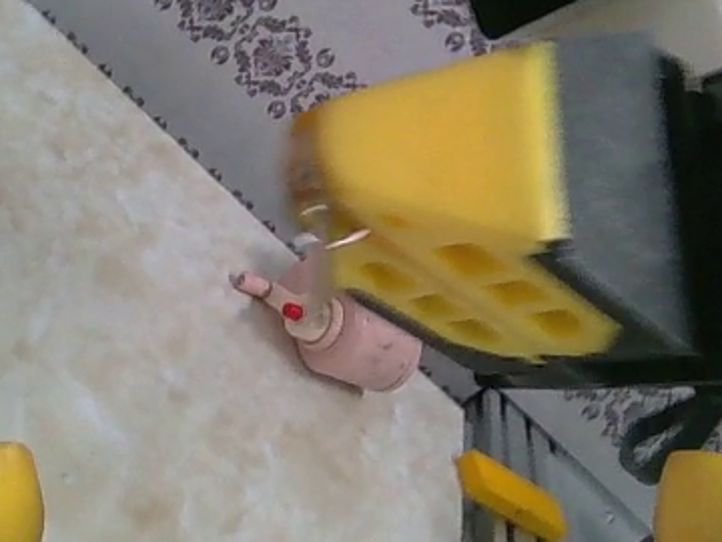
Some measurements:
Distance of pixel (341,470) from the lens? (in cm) Around 43.5 centimeters.
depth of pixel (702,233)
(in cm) It's 15.0 centimeters away.
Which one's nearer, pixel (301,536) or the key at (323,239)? Looks like the key at (323,239).
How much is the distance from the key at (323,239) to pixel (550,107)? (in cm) Estimated: 4.2 centimeters.
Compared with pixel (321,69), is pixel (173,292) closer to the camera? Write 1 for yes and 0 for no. 1
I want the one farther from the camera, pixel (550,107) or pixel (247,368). The more distant is pixel (247,368).
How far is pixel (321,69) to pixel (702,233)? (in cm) Around 46.7 centimeters.
